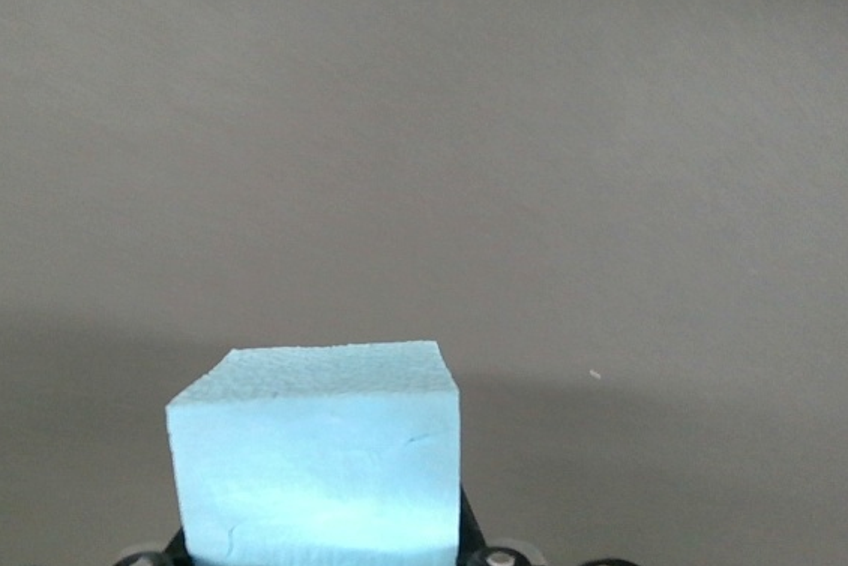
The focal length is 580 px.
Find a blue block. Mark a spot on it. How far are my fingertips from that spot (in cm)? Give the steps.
Where the fingertips would meet: pixel (338, 534), depth ≈ 16.4 cm
Blue block: pixel (318, 454), depth ≈ 11.5 cm
Forward = object depth − fingertip depth = 11.5 − 16.4 = -4.9 cm
Right of the fingertips ≈ -0.1 cm
Down from the fingertips ≈ -3.5 cm
Straight-line distance = √(forward² + right² + down²) = √((-4.9)² + (-0.1)² + (-3.5)²) = 6.0 cm
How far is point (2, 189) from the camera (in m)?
0.333
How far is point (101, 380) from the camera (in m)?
0.354
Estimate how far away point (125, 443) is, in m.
0.361
